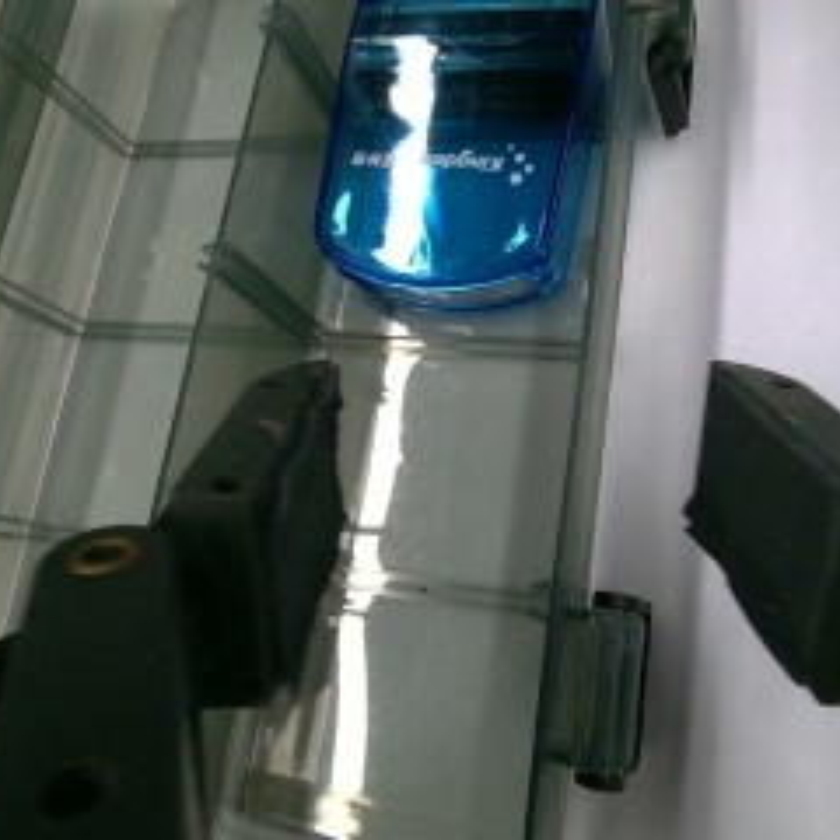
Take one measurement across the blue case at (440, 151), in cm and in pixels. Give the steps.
Actual size ≈ 5.0 cm
Edges: (332, 149), (591, 156)
Apparent size = sqrt((591 - 332)^2 + (156 - 149)^2) = 259 px
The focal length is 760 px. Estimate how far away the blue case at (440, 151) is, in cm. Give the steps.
Depth = focal length * actual size / apparent size = 760 * 5.0 / 259 = 14.7 cm
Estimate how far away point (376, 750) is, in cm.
13.9
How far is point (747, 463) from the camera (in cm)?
8.9
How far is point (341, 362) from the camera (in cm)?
16.0
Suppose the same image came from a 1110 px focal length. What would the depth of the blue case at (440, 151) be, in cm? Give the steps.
Depth = focal length * actual size / apparent size = 1110 * 5.0 / 259 = 21.4 cm
